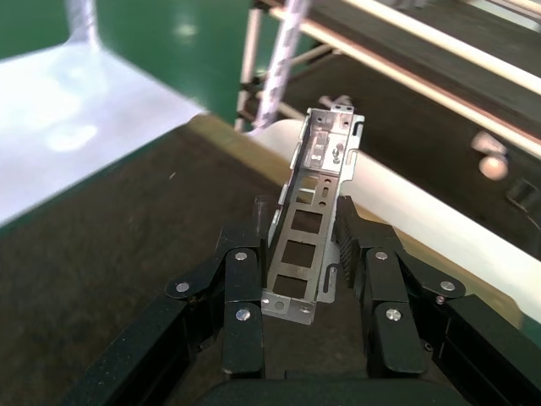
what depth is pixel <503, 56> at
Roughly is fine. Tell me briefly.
951 mm.
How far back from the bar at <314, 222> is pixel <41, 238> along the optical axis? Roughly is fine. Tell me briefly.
Approximately 177 mm.
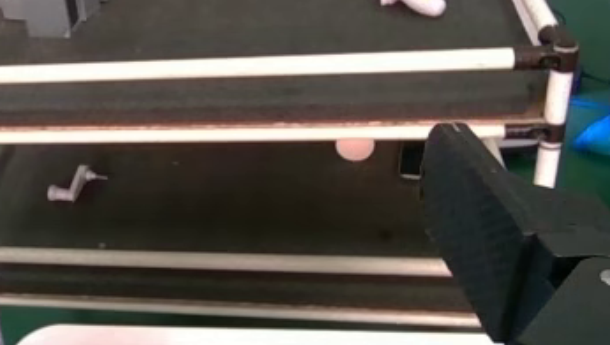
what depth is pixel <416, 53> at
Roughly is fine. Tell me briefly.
1113 mm.
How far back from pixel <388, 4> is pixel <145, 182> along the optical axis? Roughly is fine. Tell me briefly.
Approximately 260 mm.
